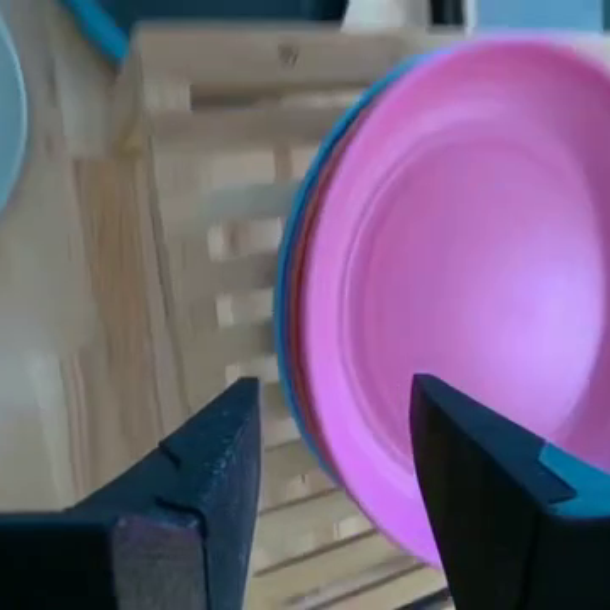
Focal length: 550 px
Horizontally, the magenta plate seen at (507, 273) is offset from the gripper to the right.
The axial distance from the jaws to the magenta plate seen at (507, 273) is 0.104 m.
